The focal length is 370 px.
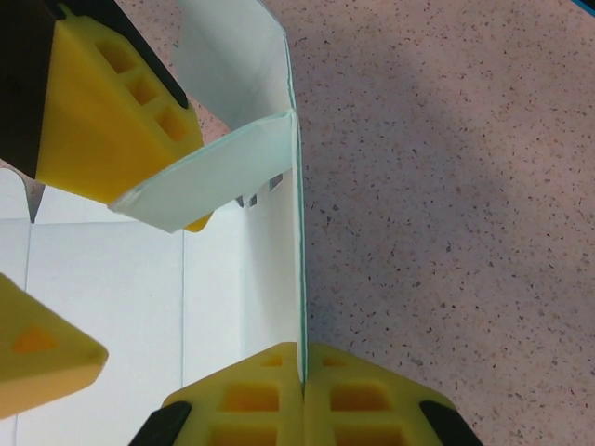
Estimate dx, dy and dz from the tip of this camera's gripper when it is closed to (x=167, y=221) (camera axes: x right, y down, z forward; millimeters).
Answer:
(-41, -36, 18)

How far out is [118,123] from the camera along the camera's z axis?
10.1 cm

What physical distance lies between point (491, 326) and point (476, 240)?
55 mm

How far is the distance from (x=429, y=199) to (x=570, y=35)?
17.6 cm

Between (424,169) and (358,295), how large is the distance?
0.323ft

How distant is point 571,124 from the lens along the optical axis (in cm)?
25.7

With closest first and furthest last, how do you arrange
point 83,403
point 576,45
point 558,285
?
point 83,403, point 558,285, point 576,45

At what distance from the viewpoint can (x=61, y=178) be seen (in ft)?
0.39

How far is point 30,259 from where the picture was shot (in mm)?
218

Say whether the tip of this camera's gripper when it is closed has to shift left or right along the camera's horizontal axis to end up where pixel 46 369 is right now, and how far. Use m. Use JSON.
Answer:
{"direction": "left", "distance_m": 0.045}

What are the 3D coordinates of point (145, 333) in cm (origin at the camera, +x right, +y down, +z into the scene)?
(-8.9, 6.2, 21.0)

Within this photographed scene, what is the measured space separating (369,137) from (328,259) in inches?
3.67

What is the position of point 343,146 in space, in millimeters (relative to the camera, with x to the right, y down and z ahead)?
(32, -57, 258)

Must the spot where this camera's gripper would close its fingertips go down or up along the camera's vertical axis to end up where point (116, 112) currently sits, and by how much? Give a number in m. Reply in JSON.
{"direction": "up", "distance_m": 0.066}

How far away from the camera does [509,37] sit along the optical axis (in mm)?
276

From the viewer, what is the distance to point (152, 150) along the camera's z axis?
102 mm

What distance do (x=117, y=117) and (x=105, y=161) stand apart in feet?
0.06

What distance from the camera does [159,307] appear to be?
0.21 meters

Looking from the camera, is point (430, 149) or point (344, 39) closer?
point (430, 149)

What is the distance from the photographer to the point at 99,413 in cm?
20.3

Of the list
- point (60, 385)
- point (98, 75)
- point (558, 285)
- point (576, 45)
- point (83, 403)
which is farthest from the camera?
point (576, 45)

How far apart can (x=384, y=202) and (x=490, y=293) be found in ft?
0.29

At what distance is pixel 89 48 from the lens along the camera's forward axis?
3.66 inches

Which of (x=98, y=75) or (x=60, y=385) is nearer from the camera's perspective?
(x=60, y=385)

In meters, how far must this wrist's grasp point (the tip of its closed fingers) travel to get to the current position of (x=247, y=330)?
0.12

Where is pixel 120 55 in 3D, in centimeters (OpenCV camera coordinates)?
(-5.2, -5.0, 10.4)

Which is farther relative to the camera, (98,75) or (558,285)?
(558,285)
